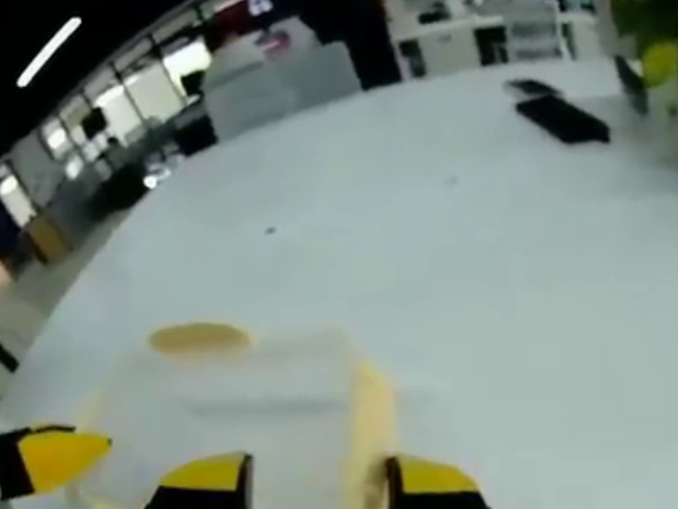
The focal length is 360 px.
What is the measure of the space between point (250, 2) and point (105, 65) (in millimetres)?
3168

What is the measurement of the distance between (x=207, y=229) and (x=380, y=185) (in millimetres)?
256

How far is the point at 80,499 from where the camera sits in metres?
0.191

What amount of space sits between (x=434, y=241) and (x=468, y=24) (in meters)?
2.757

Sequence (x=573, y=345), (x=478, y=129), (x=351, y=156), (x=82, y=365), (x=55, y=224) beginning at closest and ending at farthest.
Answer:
(x=573, y=345), (x=82, y=365), (x=478, y=129), (x=351, y=156), (x=55, y=224)

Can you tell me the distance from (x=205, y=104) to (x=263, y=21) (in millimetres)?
2257

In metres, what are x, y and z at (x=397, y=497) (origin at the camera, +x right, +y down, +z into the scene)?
(0.016, 0.062, 0.076)

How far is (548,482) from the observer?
130mm

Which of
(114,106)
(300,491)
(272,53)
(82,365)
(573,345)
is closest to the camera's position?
(300,491)

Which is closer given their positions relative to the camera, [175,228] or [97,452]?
[97,452]

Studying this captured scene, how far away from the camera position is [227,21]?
8.451 ft

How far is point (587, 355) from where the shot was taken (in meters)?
0.175

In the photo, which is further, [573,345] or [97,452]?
[573,345]

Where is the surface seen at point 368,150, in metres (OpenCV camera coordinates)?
(0.045, -0.156, 0.522)

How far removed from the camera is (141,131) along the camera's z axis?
4.405 meters

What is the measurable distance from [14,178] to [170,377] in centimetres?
601.1

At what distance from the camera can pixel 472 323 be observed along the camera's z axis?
226 millimetres

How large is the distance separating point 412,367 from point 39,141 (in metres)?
6.225

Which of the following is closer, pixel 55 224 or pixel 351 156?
pixel 351 156

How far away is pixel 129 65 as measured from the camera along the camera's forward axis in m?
4.150

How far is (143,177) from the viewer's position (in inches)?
170.05

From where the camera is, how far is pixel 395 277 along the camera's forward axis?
285 mm

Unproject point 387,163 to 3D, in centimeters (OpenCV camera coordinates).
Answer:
(6.4, -12.0, 46.1)
